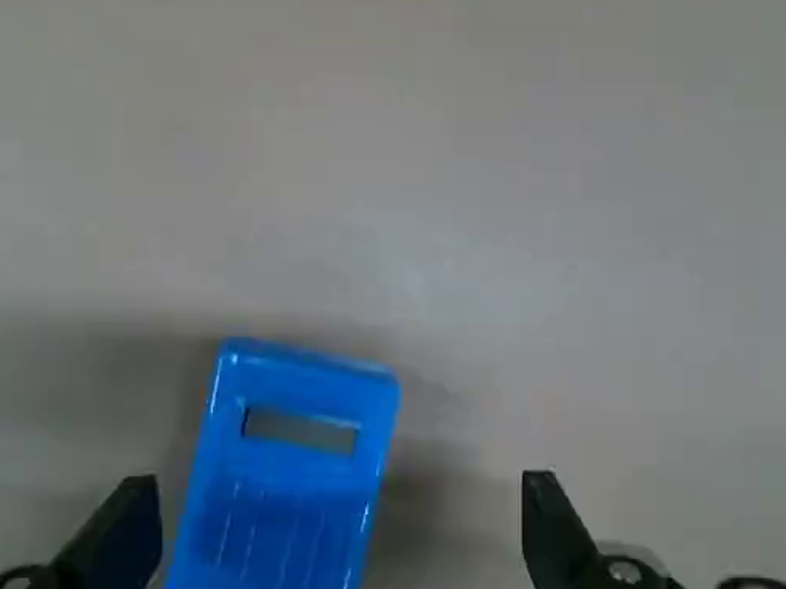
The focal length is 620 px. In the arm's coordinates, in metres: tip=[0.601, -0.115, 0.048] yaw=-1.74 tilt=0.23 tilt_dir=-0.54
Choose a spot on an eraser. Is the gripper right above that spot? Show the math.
Eraser: pixel (280, 507)
Where the gripper would land: (345, 472)
Gap right in the image ≈ -0.017 m
Gap up in the image ≈ -0.009 m
Image right, in the arm's axes = (cos(yaw), sin(yaw)) = (cos(-1.74), sin(-1.74)) = (-0.168, -0.986)
Image up, in the arm's axes = (-sin(yaw), cos(yaw)) = (0.986, -0.168)
Move = gap right × image right + gap up × image up = -0.017 × (-0.168, -0.986) + (-0.009) × (0.986, -0.168) = (-0.006, 0.018) m
Target = tip + move = (0.601, -0.115) + (-0.006, 0.018) = (0.595, -0.097) m
Distance to move = √((-0.006)² + 0.018²) = 0.019 m
Lined up (within 0.02 m)? 0.019 < 0.02, so yes
